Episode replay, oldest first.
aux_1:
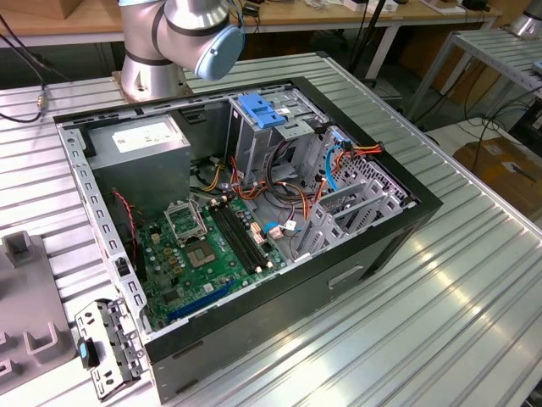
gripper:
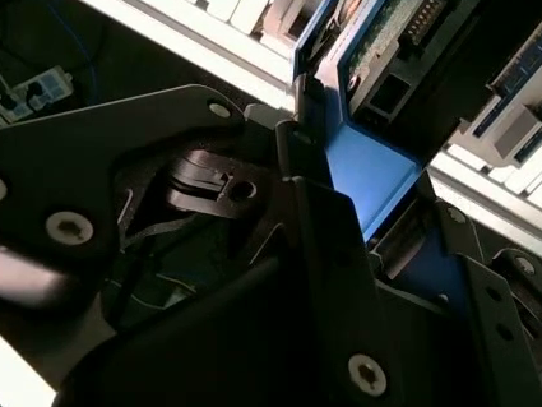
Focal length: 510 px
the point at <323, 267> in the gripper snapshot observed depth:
3 inches
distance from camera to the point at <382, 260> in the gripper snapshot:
5 inches
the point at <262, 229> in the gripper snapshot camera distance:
4 inches
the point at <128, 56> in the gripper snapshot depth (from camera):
48 inches
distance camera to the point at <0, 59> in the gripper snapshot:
49 inches
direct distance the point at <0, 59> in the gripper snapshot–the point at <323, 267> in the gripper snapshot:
54 inches
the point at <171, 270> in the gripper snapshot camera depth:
61 inches
